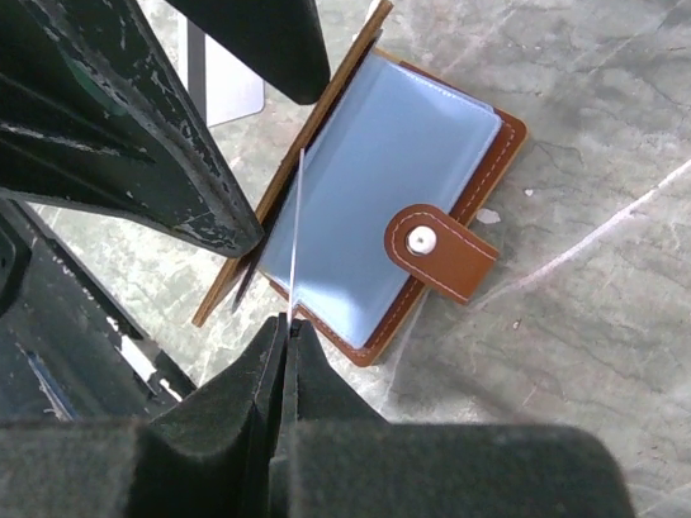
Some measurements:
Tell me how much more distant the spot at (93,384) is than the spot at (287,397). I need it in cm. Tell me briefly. Around 20.2 cm, I think.
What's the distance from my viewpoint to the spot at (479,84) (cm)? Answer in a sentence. It's roughly 19.8 cm from the lens.
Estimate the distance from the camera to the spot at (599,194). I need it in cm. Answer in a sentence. I'd say 17.6 cm.
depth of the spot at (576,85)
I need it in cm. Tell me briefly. Estimated at 18.2 cm.
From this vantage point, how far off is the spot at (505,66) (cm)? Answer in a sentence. I'd say 19.4 cm.
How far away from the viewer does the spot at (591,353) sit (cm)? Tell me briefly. Around 17.4 cm.
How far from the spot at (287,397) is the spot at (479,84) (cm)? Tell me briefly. About 14.8 cm.
